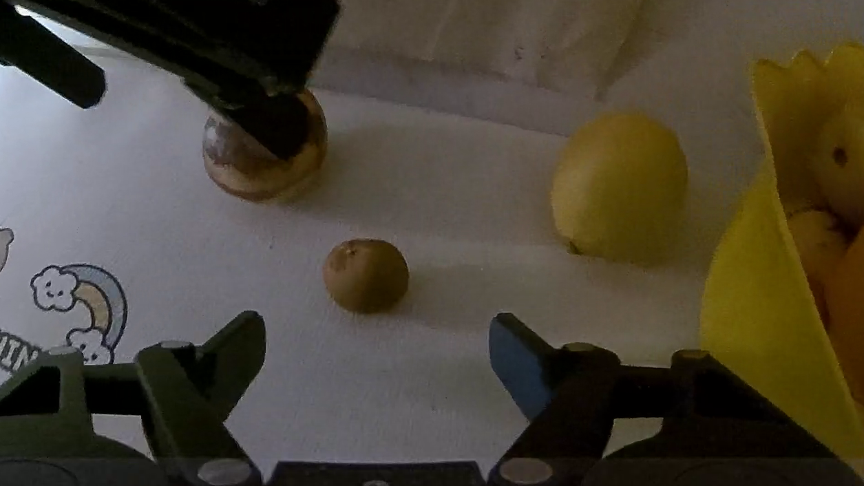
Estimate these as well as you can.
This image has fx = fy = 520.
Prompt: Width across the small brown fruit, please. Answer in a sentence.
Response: The width of the small brown fruit is 3.0 centimeters.

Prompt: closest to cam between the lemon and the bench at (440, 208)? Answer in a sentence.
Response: The nearer to the camera, of the lemon and the bench, is the lemon.

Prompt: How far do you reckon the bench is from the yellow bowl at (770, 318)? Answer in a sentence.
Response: distance from the bench to the yellow bowl is roughly 13.6 centimeters

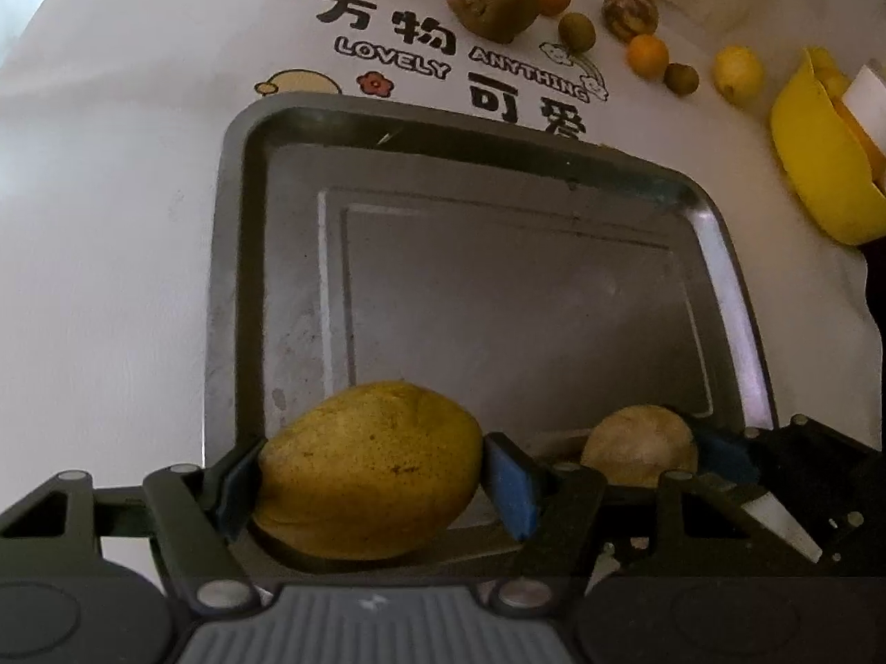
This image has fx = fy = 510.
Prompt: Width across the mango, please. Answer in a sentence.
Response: The width of the mango is 5.9 centimeters.

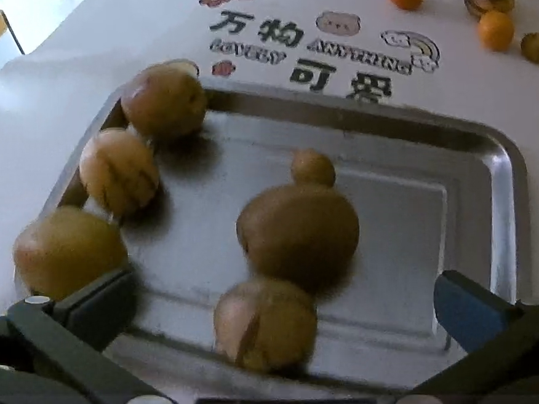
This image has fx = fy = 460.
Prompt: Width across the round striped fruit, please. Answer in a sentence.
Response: The width of the round striped fruit is 5.1 centimeters.

